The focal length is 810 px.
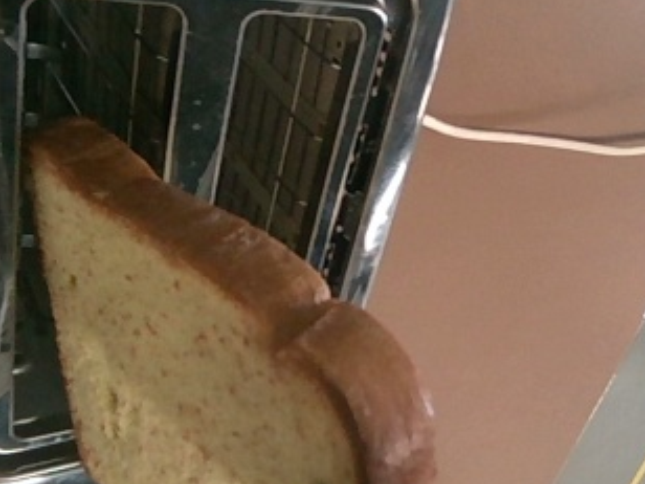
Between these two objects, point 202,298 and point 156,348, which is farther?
point 156,348

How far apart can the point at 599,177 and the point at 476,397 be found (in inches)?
9.23

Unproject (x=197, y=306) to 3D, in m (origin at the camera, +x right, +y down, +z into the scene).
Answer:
(-0.025, 0.013, 0.167)

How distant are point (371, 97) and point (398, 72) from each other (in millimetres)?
11

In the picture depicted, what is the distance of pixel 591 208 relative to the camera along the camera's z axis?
0.65 meters

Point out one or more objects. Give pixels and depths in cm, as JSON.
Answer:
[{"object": "bread", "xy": [197, 369], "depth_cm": 17.6}]

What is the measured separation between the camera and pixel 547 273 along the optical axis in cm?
67.7

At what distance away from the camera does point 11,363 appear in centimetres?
24.2

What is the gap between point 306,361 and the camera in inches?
5.70

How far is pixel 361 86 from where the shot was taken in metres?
0.24

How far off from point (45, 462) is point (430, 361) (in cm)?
44.0

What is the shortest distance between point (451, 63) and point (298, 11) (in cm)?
29.6

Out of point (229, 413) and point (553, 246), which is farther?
point (553, 246)

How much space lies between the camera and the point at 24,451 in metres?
0.26

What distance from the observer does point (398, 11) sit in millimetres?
231

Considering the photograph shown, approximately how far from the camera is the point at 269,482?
166mm

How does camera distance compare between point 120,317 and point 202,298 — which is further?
point 120,317

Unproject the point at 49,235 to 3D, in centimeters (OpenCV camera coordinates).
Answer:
(-6.9, -0.2, 21.6)
